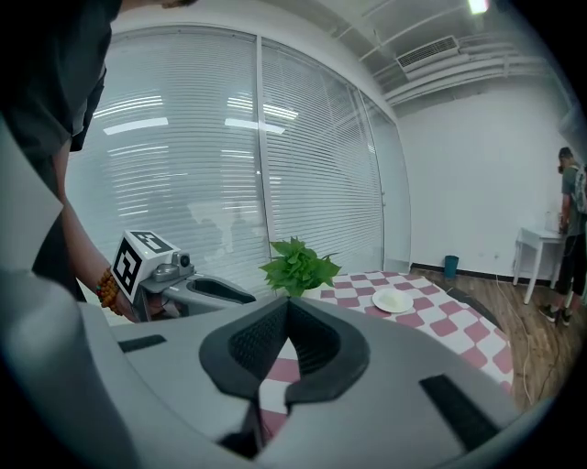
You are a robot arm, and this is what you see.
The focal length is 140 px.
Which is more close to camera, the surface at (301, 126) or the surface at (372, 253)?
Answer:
The surface at (301, 126).
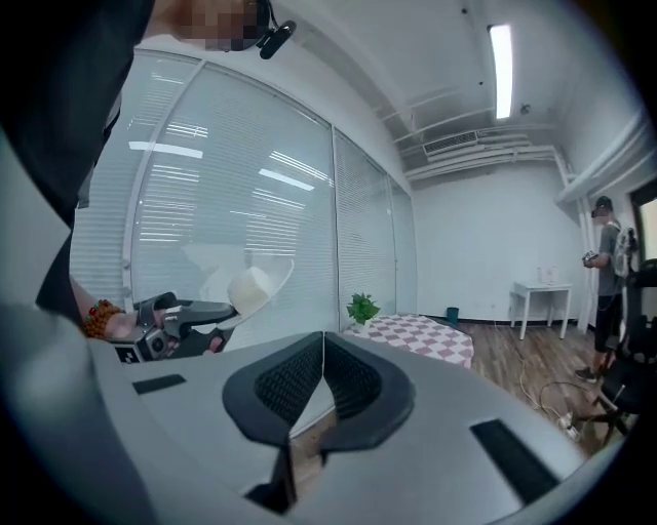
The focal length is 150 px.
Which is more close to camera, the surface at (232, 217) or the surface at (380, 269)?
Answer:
The surface at (232, 217).
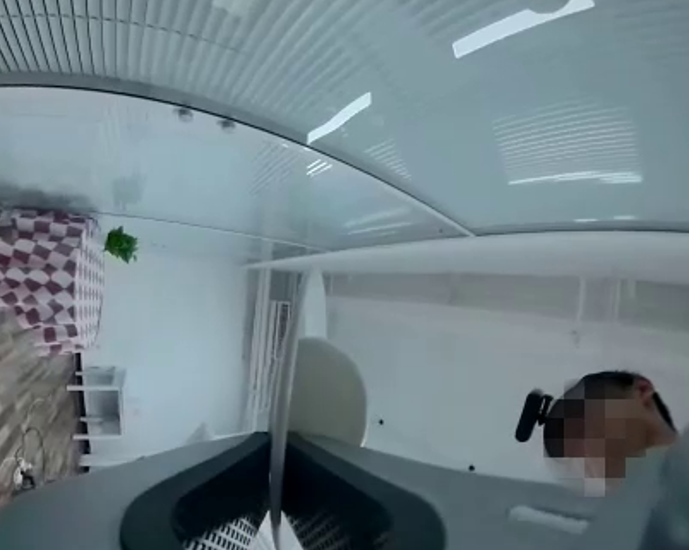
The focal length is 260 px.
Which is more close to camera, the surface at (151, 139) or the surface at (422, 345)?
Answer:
The surface at (151, 139).
